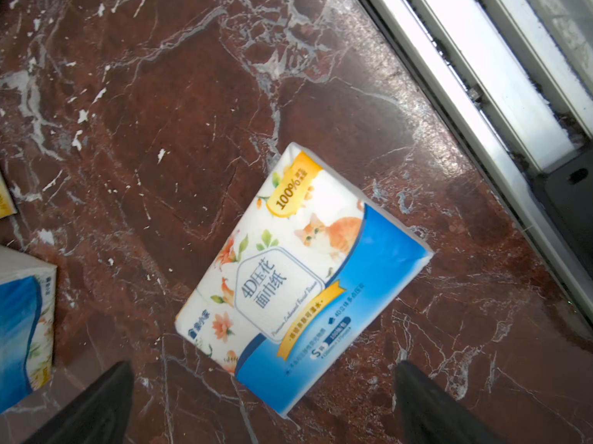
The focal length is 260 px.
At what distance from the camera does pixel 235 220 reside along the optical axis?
21.4cm

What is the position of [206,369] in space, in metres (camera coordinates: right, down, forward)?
(-0.088, 0.134, 0.242)

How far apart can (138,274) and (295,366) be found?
0.580ft

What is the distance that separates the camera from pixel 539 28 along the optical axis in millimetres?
173

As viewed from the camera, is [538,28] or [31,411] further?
[31,411]

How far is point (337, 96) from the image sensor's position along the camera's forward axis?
0.19m

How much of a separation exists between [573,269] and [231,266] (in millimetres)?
223

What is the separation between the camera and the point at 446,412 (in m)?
0.07

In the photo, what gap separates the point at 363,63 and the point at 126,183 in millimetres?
213

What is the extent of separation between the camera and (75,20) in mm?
202

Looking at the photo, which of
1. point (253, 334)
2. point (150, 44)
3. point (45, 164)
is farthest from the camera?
point (45, 164)

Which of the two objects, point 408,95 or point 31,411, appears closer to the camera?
point 408,95

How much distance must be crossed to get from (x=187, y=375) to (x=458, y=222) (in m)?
0.27

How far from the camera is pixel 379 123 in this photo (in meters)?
0.19

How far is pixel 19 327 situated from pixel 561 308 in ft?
1.45

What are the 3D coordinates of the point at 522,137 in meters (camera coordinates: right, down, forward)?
(0.143, -0.051, 0.184)

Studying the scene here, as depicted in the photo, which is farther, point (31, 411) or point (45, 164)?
point (31, 411)

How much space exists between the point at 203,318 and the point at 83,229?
17.9 cm

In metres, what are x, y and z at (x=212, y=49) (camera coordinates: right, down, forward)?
(-0.065, -0.124, 0.194)

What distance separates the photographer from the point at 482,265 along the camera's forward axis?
0.20 metres

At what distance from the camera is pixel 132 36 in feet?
0.65

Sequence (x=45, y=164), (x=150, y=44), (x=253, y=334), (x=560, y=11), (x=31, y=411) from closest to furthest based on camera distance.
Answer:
1. (x=253, y=334)
2. (x=560, y=11)
3. (x=150, y=44)
4. (x=45, y=164)
5. (x=31, y=411)

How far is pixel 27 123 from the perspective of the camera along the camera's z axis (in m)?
0.22
